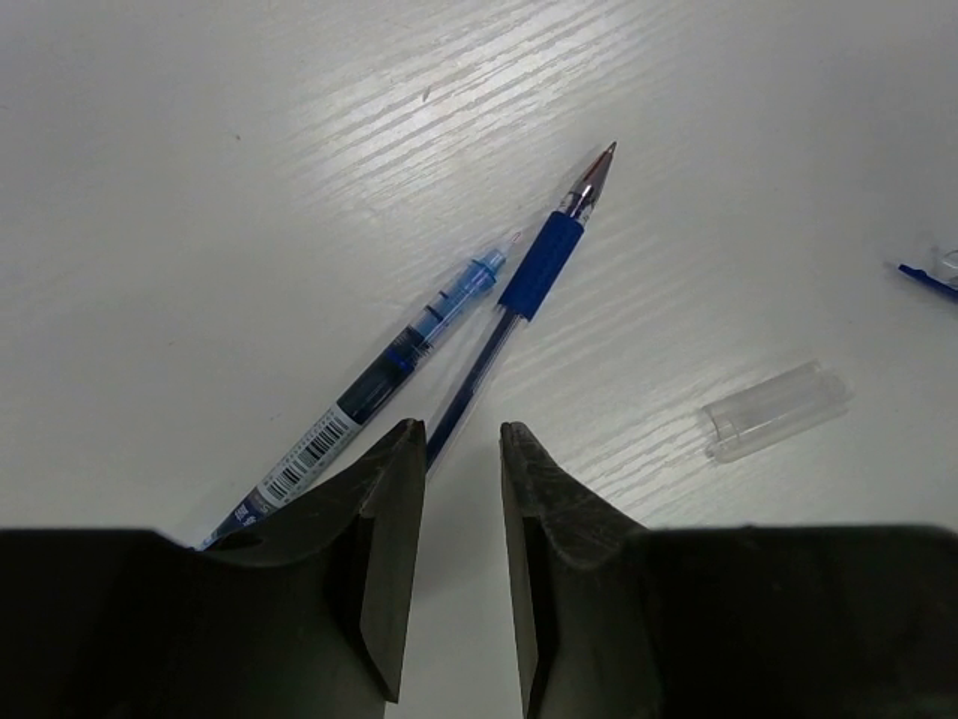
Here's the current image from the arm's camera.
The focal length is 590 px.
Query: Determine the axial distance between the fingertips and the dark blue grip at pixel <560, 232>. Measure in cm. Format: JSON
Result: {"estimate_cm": 4.4}
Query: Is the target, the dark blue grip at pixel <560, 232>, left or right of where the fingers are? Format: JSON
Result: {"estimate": "right"}
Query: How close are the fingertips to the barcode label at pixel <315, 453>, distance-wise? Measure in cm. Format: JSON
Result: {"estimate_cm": 3.8}
